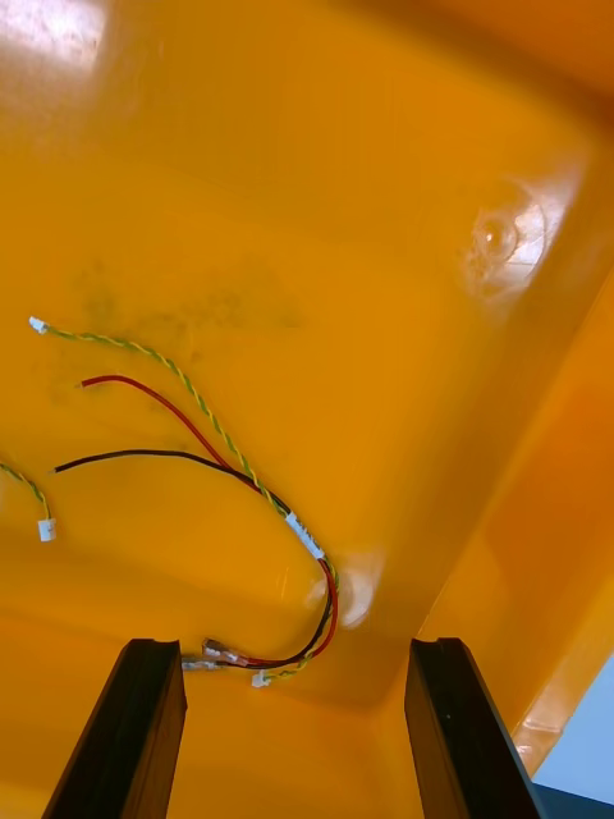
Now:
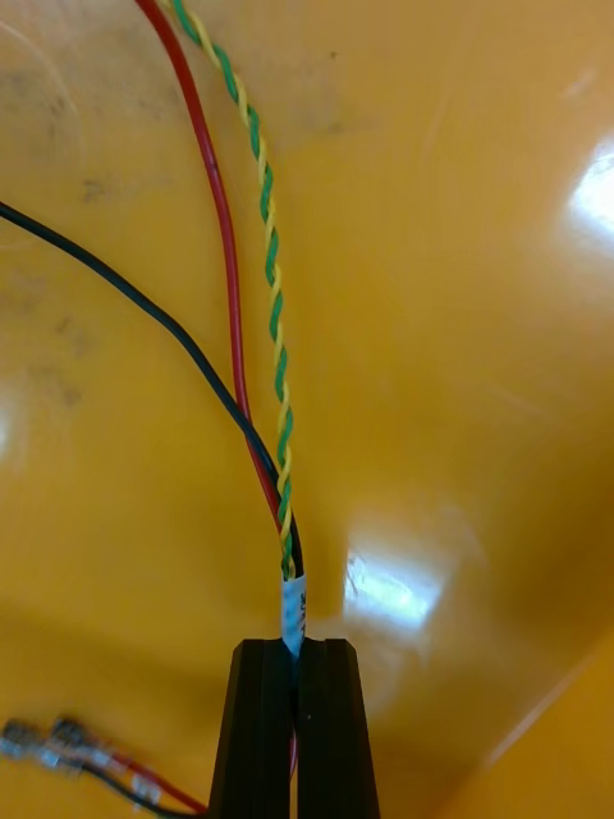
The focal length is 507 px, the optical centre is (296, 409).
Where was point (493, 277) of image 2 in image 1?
[372, 377]
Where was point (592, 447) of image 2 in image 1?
[433, 448]
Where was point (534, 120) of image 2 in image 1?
[377, 315]
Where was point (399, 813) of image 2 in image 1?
[373, 681]
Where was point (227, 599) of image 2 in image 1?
[263, 548]
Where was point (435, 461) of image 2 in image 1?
[360, 463]
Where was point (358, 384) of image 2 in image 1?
[319, 429]
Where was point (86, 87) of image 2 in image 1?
[193, 318]
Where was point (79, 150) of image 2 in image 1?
[190, 342]
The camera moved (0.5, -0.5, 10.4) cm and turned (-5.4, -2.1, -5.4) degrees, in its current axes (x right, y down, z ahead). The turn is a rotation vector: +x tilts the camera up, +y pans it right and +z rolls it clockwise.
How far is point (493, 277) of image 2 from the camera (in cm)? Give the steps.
In image 1: (372, 377)
Lens distortion: small
Corrected for the turn = (372, 377) rotated by (5.4, 2.1, 5.4) degrees = (397, 337)
Parallax in x = 397 − 493 = -96 px
Pixels from centre = 397 − 296 = 101 px
Depth = (focal length × move right − pixels from centre × move ahead) / parallax = (507 × 0.5 − 101 × 10.4) / (-96) = (253.5 − 1050.4) / (-96) = -796.9 / (-96) = 8.3 cm
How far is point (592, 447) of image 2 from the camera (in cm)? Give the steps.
In image 1: (433, 448)
Lens distortion: small
Corrected for the turn = (433, 448) rotated by (5.4, 2.1, 5.4) degrees = (450, 414)
Parallax in x = 450 − 592 = -142 px
Pixels from centre = 450 − 296 = 154 px
Depth = (focal length × move right − pixels from centre × move ahead) / parallax = (507 × 0.5 − 154 × 10.4) / (-142) = (253.5 − 1601.6) / (-142) = -1348.1 / (-142) = 9.5 cm
